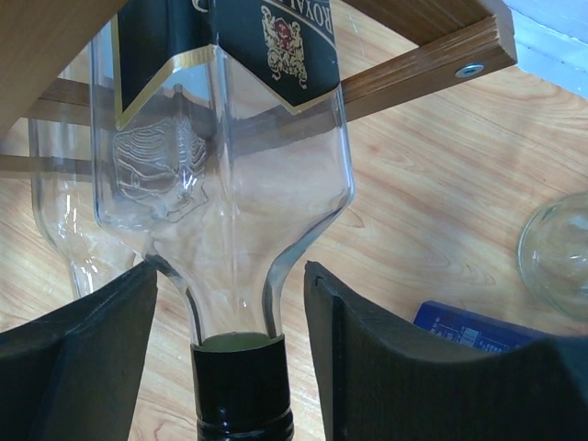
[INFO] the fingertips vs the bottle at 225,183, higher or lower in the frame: lower
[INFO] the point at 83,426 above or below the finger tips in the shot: below
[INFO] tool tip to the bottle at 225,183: 0.06 m
